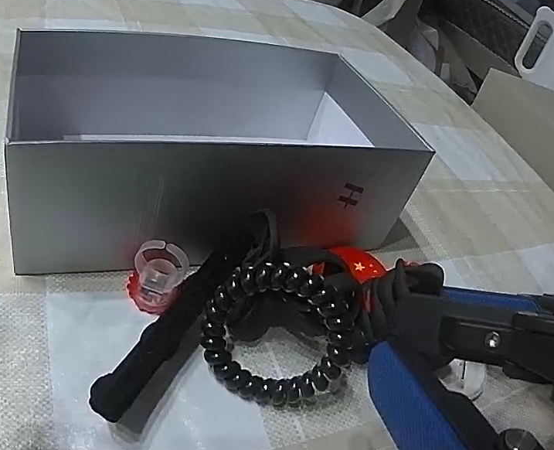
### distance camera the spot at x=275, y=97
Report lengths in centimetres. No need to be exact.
27

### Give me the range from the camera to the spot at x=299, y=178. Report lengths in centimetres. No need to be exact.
19

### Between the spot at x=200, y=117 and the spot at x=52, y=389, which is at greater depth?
spot at x=200, y=117

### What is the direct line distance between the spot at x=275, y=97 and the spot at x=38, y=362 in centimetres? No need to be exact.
19

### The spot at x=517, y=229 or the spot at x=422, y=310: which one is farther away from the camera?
spot at x=517, y=229

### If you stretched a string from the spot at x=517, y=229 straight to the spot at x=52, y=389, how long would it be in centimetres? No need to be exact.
32

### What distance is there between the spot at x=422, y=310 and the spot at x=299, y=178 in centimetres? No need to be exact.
7

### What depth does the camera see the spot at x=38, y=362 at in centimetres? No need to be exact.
14

